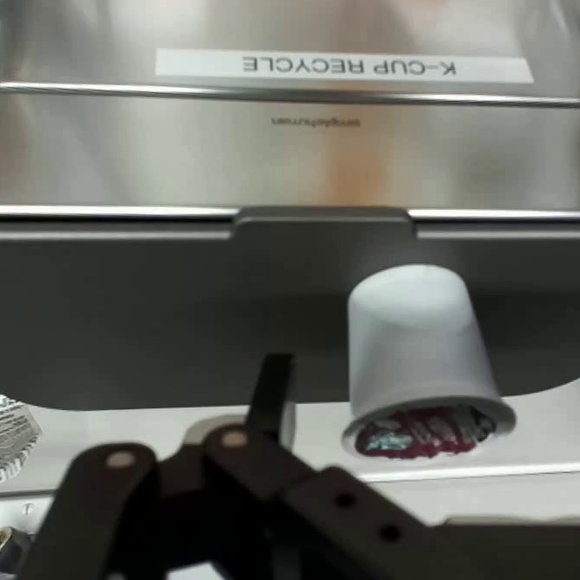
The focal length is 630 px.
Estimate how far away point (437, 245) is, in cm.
17.7
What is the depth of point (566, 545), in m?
0.091
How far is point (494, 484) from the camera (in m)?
0.419
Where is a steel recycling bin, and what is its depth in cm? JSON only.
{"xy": [295, 163], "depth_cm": 17.7}
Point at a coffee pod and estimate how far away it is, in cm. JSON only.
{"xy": [412, 345], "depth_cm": 16.9}
